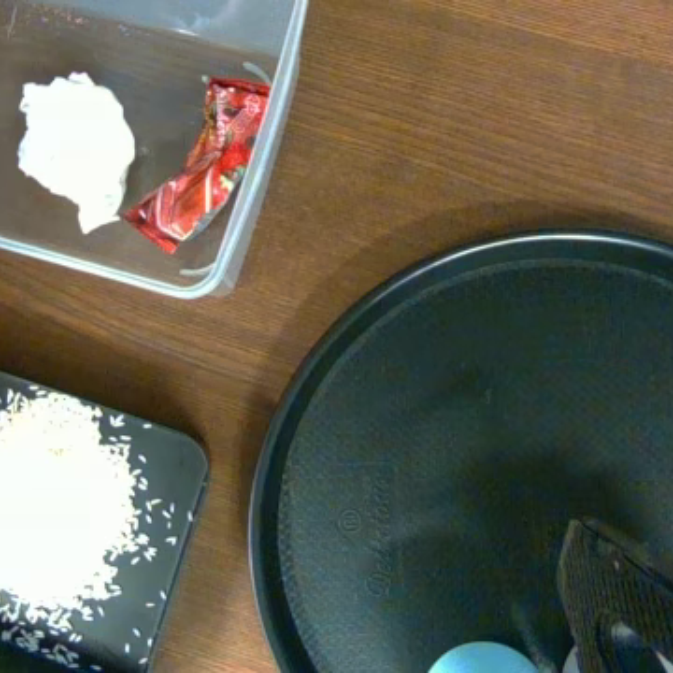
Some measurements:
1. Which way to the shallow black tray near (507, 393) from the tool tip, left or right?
right
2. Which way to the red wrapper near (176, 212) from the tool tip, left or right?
left
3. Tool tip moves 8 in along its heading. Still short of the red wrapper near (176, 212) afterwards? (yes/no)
yes
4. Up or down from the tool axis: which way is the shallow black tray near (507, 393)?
down
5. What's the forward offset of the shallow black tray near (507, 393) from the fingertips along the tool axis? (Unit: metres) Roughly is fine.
0.25 m
